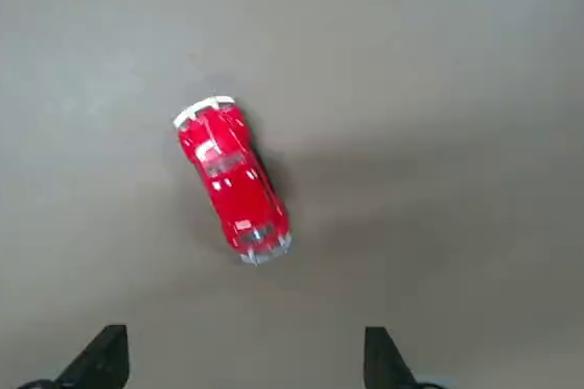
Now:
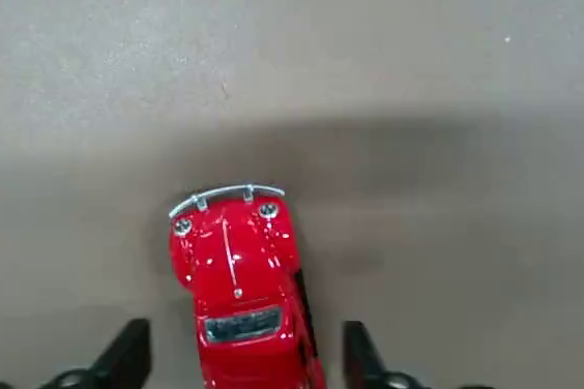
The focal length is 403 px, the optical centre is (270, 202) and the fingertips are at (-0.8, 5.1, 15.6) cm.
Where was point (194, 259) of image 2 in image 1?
[191, 145]
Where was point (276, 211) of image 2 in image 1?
[232, 109]
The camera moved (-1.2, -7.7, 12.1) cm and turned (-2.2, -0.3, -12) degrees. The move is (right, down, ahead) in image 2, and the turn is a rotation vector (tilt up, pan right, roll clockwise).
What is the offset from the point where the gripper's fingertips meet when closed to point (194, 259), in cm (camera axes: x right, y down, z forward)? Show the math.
Same point in image 1: (191, 145)
Lens distortion: small
Corrected for the turn = (191, 145) rotated by (2.2, 0.3, 12) degrees = (208, 114)
Parallax in y = 114 - 259 = -145 px
Pixels from centre = 114 - 202 = -88 px
Depth = (focal length * move down - pixels from centre * move ahead) / parallax = (403 * (-7.7) - (-88) * 12.1) / (-145) = (-3103.1 - (-1064.8)) / (-145) = -2038.3 / (-145) = 14.1 cm
Right of the camera = (x - centre x) * depth / focal length = (194 - 270) * 14.1 / 403 = -2.7 cm
Down from the camera = (y - centre y) * depth / focal length = (259 - 202) * 14.1 / 403 = 2.0 cm
Offset = (right, down, depth) - fingertips = (-2.7, 2.0, 14.1) - (-0.8, 5.1, 15.6) = (-1.9, -3.1, -1.5) cm
Would the fingertips close on that exact spot? no
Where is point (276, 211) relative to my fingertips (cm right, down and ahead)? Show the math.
Same point in image 1: (232, 109)
Lens distortion: small
Corrected for the turn = (232, 109) rotated by (2.2, 0.3, 12) degrees = (256, 87)
Parallax in y = 87 - 211 = -124 px
Pixels from centre = 87 - 202 = -115 px
Depth = (focal length * move down - pixels from centre * move ahead) / parallax = (403 * (-7.7) - (-115) * 12.1) / (-124) = (-3103.1 - (-1391.5)) / (-124) = -1711.6 / (-124) = 13.8 cm
Right of the camera = (x - centre x) * depth / focal length = (276 - 270) * 13.8 / 403 = 0.2 cm
Down from the camera = (y - centre y) * depth / focal length = (211 - 202) * 13.8 / 403 = 0.3 cm
Offset = (right, down, depth) - fingertips = (0.2, 0.3, 13.8) - (-0.8, 5.1, 15.6) = (1.0, -4.8, -1.8) cm
Would the fingertips close on that exact spot? no
